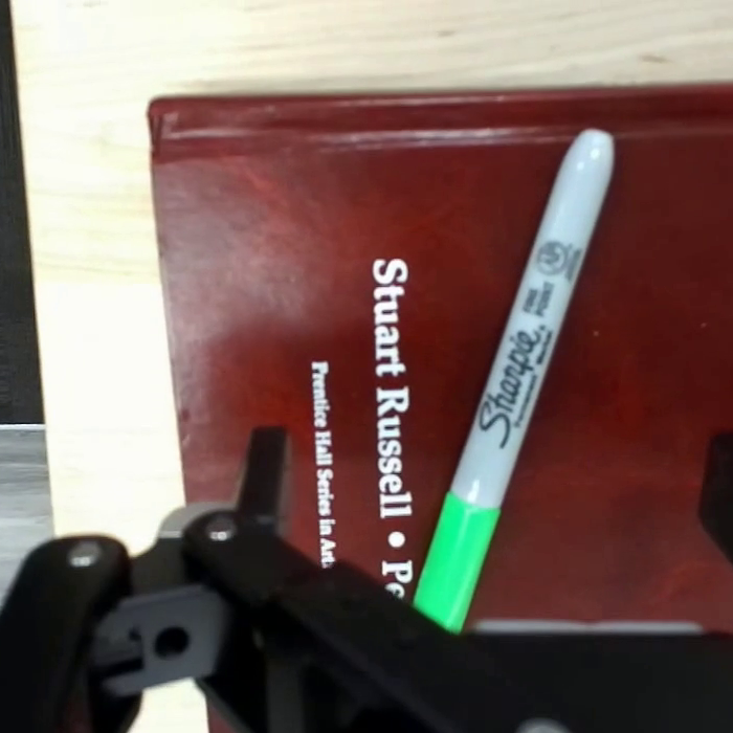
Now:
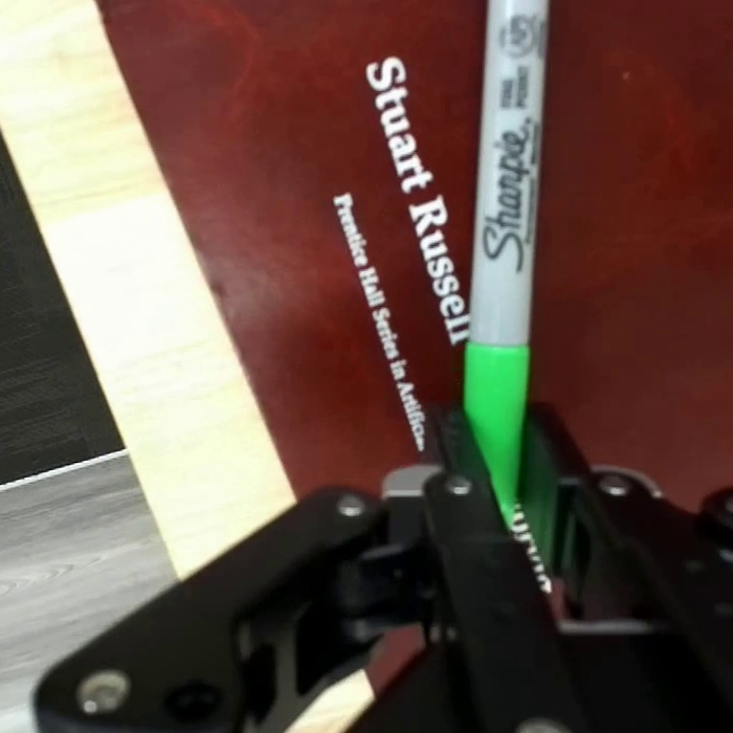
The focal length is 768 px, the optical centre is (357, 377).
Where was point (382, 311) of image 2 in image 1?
[326, 472]
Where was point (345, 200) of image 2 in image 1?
[321, 367]
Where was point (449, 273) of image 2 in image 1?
[396, 456]
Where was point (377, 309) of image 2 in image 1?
[322, 468]
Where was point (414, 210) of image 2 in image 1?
[380, 393]
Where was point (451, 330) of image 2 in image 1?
[384, 505]
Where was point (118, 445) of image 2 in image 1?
[42, 425]
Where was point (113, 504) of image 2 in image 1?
[20, 474]
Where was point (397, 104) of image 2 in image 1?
[392, 299]
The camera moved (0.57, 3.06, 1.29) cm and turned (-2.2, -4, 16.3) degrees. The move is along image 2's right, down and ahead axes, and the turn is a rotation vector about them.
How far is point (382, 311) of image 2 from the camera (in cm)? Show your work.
In image 1: (326, 472)
Lens distortion: small
With the camera's turn undone = (326, 472) rotated by (2.2, 4, -16.3) degrees = (403, 440)
Parallax in y = 440 - 311 = 129 px
Pixels from centre = 440 - 377 = 63 px
Depth = (focal length * move down - pixels from centre * move ahead) / parallax = (768 * 3.06 - 63 * 1.29) / 129 = (2350.08 - 81.27) / 129 = 2268.81 / 129 = 17.6 cm
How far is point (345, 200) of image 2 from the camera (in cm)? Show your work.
In image 1: (321, 367)
Lens distortion: small
With the camera's turn undone = (321, 367) rotated by (2.2, 4, -16.3) degrees = (368, 341)
Parallax in y = 341 - 200 = 141 px
Pixels from centre = 341 - 377 = -36 px
Depth = (focal length * move down - pixels from centre * move ahead) / parallax = (768 * 3.06 - (-36) * 1.29) / 141 = (2350.08 - (-46.44)) / 141 = 2396.52 / 141 = 17.0 cm
